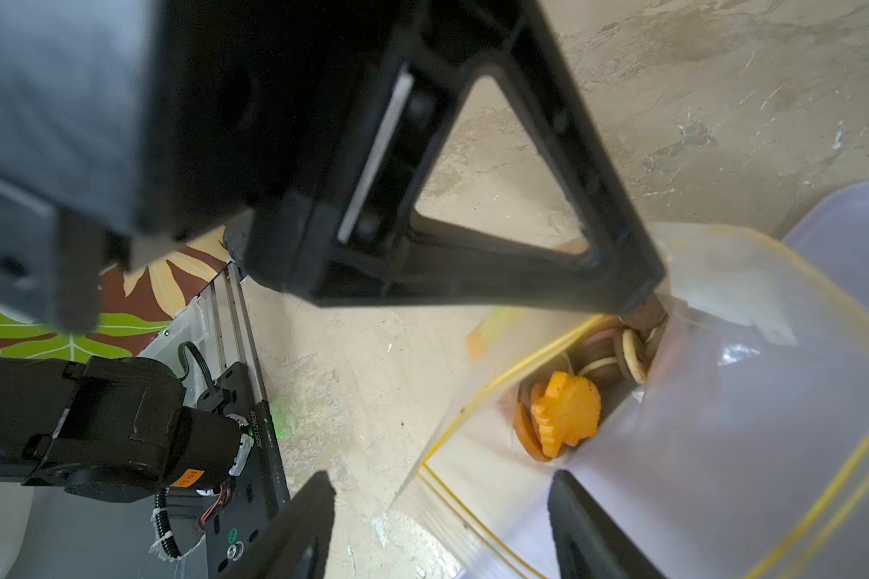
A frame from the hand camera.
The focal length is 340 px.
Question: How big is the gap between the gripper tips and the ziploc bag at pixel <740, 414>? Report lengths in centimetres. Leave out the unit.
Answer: 19.3

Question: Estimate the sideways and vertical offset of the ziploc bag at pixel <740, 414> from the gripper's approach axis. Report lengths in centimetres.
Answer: right 16.8 and down 5.1

